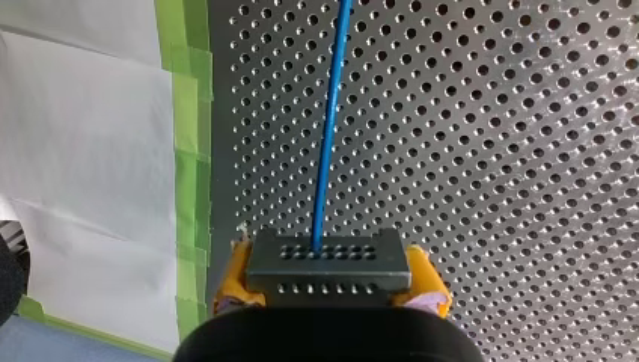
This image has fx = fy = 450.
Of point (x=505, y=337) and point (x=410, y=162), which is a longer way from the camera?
point (x=505, y=337)
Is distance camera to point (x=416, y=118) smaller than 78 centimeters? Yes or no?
yes
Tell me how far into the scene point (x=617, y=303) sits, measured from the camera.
43 centimeters
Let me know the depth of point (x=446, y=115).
39 centimeters
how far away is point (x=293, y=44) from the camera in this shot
39 centimeters
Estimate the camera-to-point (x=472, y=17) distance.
34 centimeters
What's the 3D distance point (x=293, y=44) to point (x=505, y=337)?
37 centimeters
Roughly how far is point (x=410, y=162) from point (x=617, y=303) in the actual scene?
24 centimeters
